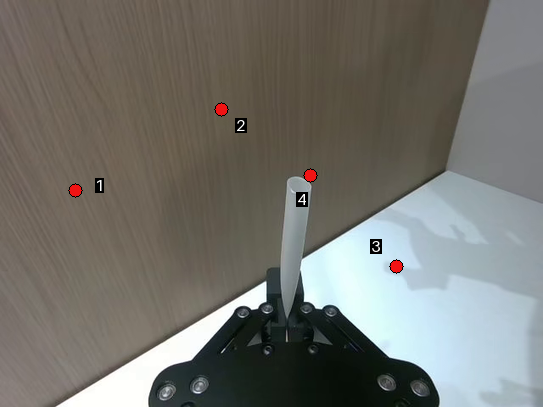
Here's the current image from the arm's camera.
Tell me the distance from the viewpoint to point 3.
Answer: About 518 millimetres
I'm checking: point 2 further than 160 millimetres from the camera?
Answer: Yes
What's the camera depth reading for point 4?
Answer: About 472 millimetres
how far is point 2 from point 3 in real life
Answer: About 361 millimetres
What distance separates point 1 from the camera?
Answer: About 281 millimetres
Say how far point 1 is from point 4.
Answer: About 294 millimetres
